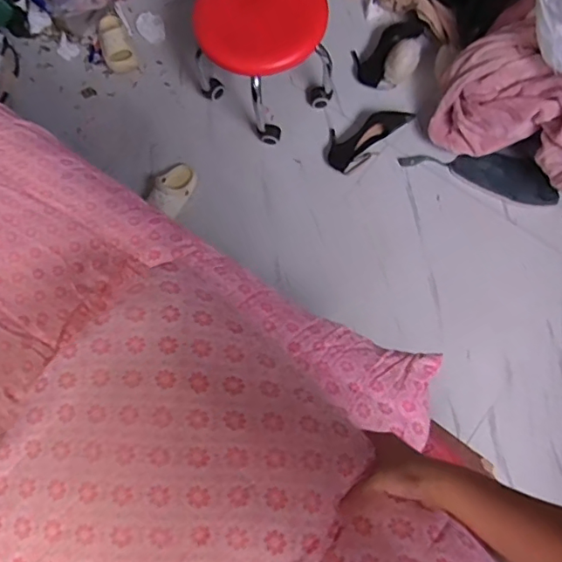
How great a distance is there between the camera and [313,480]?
1.788 feet

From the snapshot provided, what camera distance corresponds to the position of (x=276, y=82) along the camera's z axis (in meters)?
1.635

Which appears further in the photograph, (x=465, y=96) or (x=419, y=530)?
(x=465, y=96)

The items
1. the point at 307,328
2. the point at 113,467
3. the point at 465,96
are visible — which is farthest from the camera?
the point at 465,96

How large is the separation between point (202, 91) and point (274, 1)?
0.405 m

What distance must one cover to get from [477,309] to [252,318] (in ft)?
2.618

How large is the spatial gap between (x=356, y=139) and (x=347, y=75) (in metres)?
0.253

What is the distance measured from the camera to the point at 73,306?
91.0 centimetres

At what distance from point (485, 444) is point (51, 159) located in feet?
3.960

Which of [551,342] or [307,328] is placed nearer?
[307,328]

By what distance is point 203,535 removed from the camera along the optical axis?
0.514m

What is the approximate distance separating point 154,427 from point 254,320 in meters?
0.357

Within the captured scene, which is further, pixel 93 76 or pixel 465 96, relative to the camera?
pixel 93 76

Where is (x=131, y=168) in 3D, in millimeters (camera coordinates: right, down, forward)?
(-448, -336, 1566)

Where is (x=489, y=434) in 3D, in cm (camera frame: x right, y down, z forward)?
(53.1, 39.1, 133.4)

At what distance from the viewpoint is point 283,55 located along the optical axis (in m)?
1.260

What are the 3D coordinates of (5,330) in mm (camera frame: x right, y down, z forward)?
(-478, 86, 907)

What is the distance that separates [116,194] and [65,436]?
1.795ft

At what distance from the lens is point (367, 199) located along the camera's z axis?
59.70 inches

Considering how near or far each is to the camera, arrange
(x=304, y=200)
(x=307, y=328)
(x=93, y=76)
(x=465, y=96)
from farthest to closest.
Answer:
(x=93, y=76) > (x=304, y=200) > (x=465, y=96) > (x=307, y=328)

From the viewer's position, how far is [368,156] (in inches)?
61.01

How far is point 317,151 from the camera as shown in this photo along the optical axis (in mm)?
1563

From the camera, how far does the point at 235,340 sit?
609 mm
